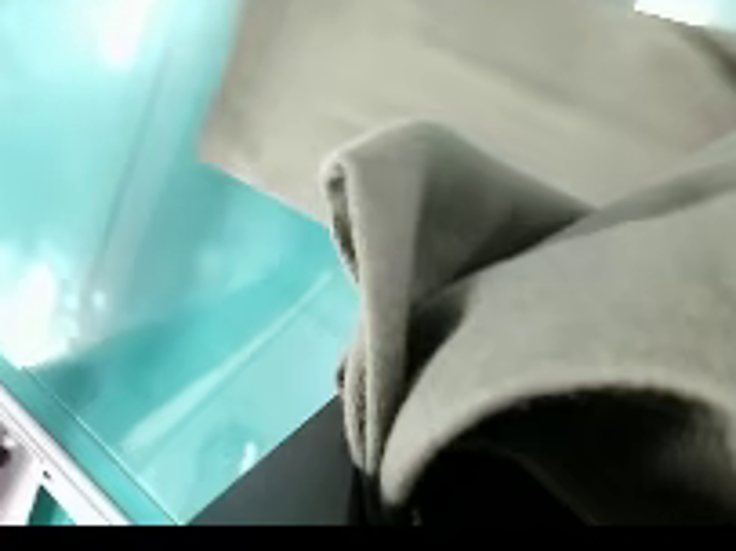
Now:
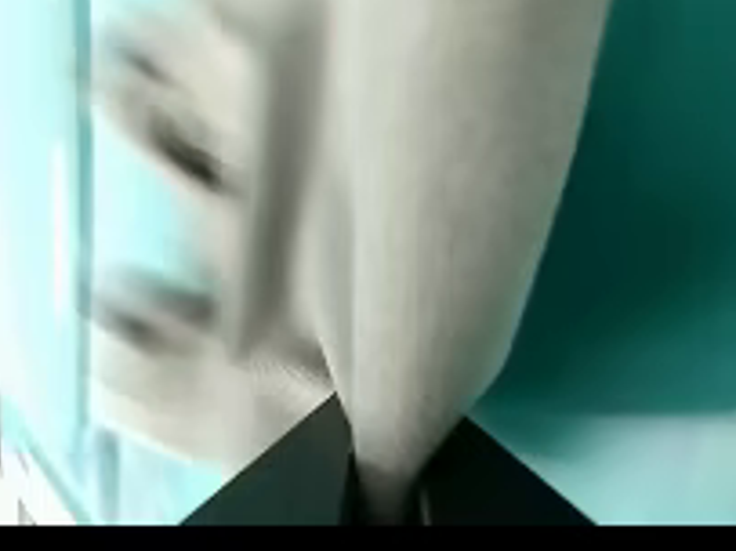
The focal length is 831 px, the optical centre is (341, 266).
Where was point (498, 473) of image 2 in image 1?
on the gripper
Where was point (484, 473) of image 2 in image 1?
on the gripper
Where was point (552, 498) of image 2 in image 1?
on the gripper
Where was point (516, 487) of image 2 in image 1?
on the gripper
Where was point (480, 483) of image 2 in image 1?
on the gripper
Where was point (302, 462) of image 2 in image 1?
on the gripper
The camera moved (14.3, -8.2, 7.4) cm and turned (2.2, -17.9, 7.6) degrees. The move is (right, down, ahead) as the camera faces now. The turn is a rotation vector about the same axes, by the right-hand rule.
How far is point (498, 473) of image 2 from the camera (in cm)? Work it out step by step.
In image 1: it moves with the camera, so can't triangulate
Depth ≈ 11.9 cm
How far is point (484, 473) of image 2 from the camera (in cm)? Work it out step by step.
In image 1: it moves with the camera, so can't triangulate
Depth ≈ 12.0 cm
